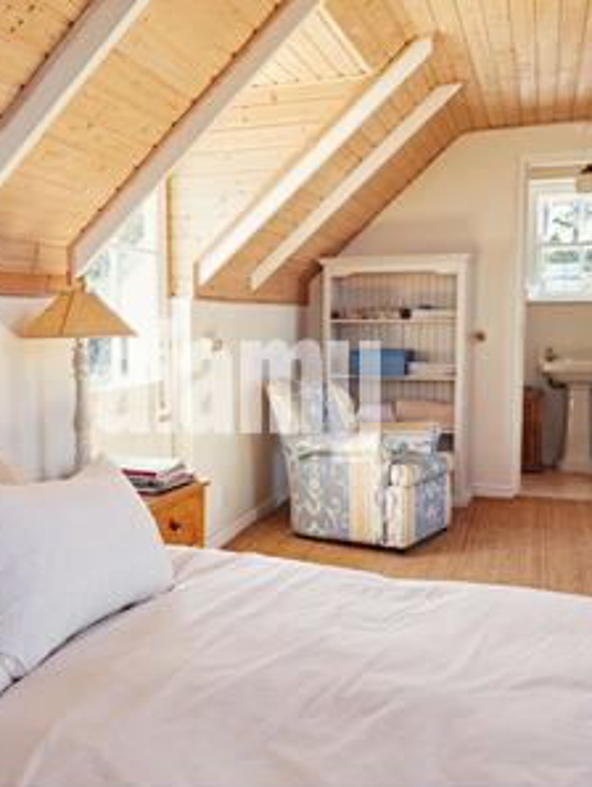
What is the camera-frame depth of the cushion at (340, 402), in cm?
475.8
